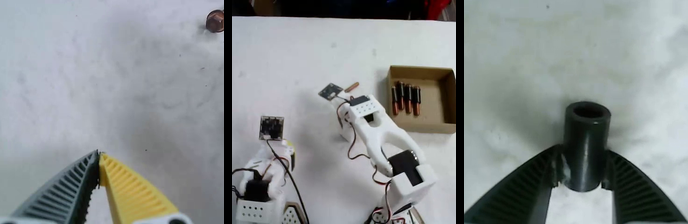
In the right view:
> I need to know if the spot at <614, 6> is closer than 20 cm to the camera. Yes or no?
yes
> Please report the distance between the lens and the spot at <538, 57>. Measure in centimetres.
9.7 cm
> Report the point-to-point distance between the spot at <540, 3> and the black sleeve at <586, 134>. Measure in centimetres.
4.8 cm
> What's the z-distance of the black sleeve at <586, 134> from the camera? Measure in centimetres.
9.7 cm
> Give the 3D distance separating the spot at <614, 6> and the spot at <554, 109>. Measure in centimetres.
4.4 cm
> Estimate the distance between the camera and the spot at <554, 109>. Measure in centimetres.
10.6 cm
> What is the distance between the camera and the spot at <476, 30>? Measure in centimetres.
9.5 cm
